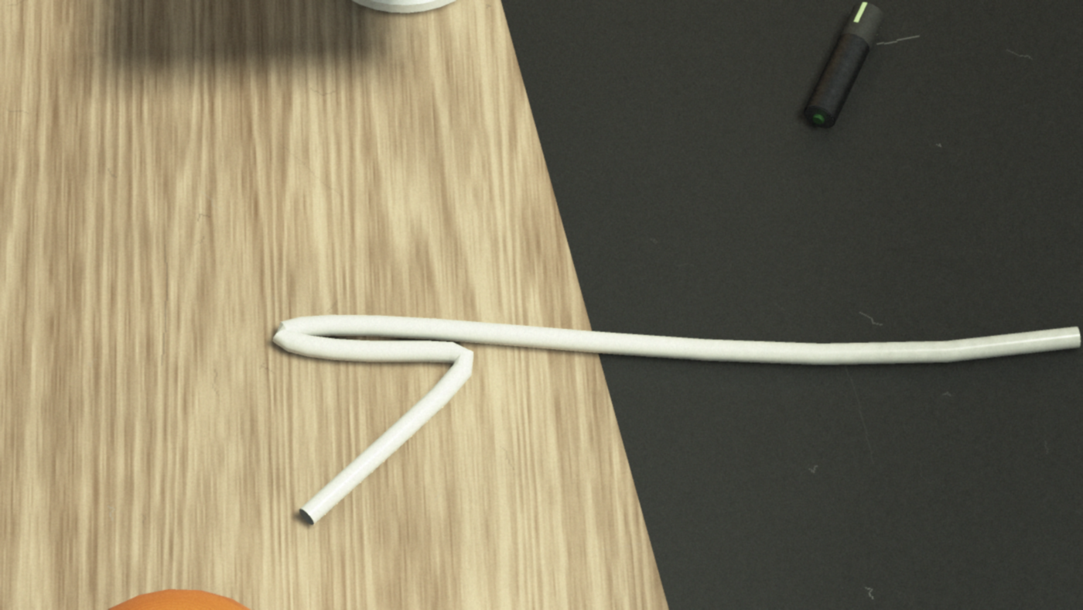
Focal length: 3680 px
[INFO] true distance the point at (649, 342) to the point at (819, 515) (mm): 74
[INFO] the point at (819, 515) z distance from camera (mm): 1061
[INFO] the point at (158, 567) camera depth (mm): 1056
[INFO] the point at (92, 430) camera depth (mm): 1081
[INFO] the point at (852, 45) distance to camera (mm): 1141
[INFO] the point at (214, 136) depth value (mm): 1139
